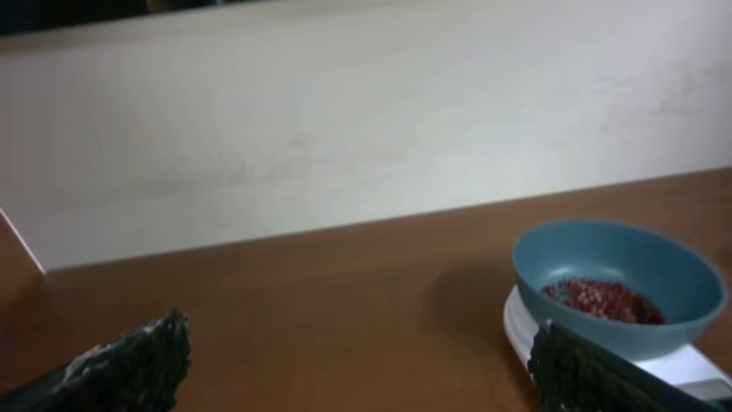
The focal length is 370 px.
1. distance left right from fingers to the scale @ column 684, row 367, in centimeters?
It comes to 28 cm to the right.
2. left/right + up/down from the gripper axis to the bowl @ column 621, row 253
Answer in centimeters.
Move 28 cm to the right and 15 cm down.
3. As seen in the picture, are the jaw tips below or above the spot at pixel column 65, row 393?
The jaw tips appear above the spot at pixel column 65, row 393 in the picture.
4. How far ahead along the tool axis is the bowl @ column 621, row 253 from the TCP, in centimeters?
27 cm along the approach axis.
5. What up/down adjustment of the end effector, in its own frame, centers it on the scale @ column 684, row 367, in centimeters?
It's 20 cm down in the gripper's frame.
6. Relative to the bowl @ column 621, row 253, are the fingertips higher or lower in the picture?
In the picture, the fingertips appear lower than the bowl @ column 621, row 253.
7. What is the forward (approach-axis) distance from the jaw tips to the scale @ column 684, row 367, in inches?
About 6 in along the axis.
